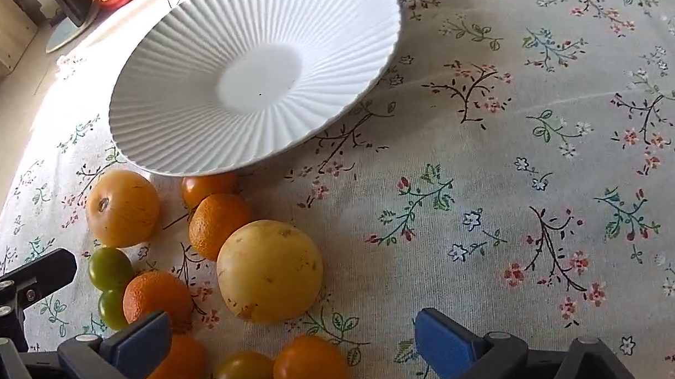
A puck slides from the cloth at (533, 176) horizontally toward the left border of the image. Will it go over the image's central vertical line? Yes.
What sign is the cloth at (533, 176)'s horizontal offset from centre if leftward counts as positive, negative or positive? Negative.
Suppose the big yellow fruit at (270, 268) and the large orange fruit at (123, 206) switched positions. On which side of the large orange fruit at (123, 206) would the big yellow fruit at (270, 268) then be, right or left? Left.
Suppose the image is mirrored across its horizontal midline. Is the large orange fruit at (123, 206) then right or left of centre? Left.
